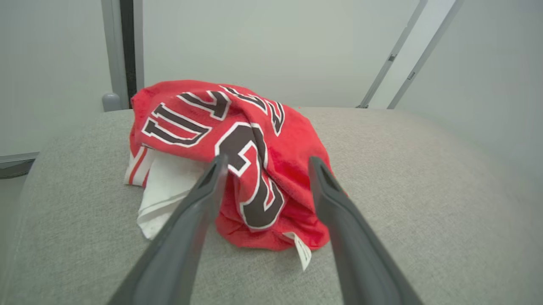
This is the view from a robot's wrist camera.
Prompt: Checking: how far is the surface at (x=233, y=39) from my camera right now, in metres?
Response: 0.591m

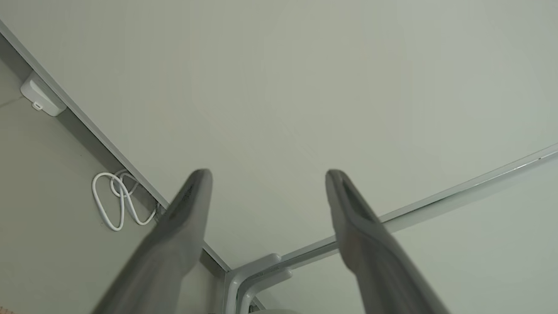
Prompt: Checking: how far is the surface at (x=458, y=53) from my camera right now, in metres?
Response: 0.661m

